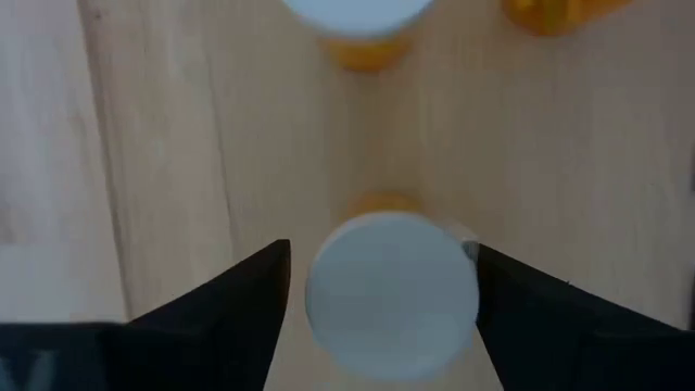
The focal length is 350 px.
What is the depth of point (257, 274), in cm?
7.9
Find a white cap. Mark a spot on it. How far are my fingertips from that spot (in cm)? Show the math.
Where the fingertips would meet: at (382, 260), depth ≈ 11.0 cm
White cap: at (392, 282), depth ≈ 8.8 cm
Forward = object depth - fingertip depth = 8.8 - 11.0 = -2.2 cm
Right of the fingertips ≈ 0.1 cm
Down from the fingertips ≈ 0.2 cm
Distance = √(forward² + right² + down²) = √((-2.2)² + 0.1² + 0.2²) = 2.2 cm
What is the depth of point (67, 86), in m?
0.198
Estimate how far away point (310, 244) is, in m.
0.207
